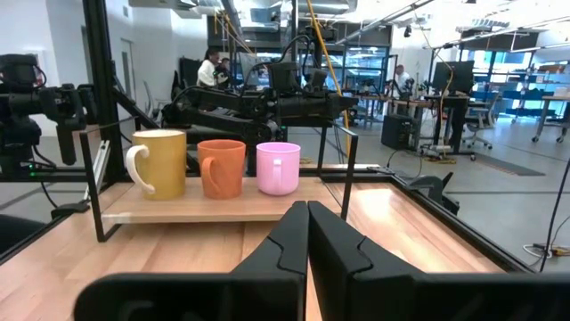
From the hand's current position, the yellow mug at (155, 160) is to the left.
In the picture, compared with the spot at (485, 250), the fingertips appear higher.
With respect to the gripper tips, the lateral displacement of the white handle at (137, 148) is 248mm to the left.
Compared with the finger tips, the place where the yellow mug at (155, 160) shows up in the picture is higher.
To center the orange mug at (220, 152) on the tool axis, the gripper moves 117mm to the left and 101mm down.
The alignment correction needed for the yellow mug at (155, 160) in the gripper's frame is 228mm to the left and 113mm down.
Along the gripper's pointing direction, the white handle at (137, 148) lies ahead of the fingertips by 354mm.
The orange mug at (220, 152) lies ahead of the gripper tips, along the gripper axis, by 377mm.
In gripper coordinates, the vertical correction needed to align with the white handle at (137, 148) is 87mm down.
